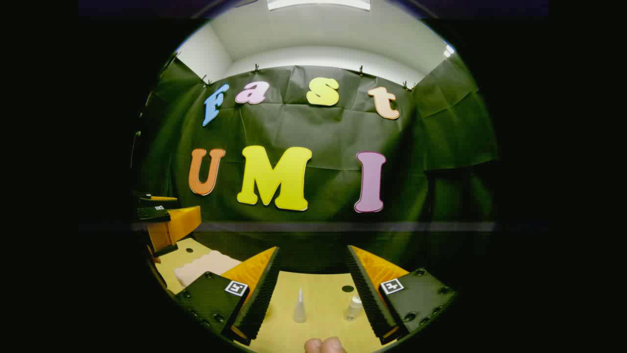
Could you check which is nearer to the camera, the cone-shaped tube at (299, 306) or the surface at (218, 183)?
(A) the cone-shaped tube at (299, 306) (B) the surface at (218, 183)
-> (A) the cone-shaped tube at (299, 306)
How far from the camera would you say the surface at (323, 80) is?
(A) 66.8 in (B) 30.7 in (C) 45.3 in (D) 20.8 in
-> (B) 30.7 in
If you stretched a string from the surface at (308, 153) straight to the cone-shaped tube at (299, 306), how long would it be?
(A) 28.1 in (B) 14.9 in
-> (A) 28.1 in
the depth at the surface at (278, 92)?
(A) 53.4 in (B) 90.4 in (C) 18.7 in (D) 31.6 in
-> (D) 31.6 in
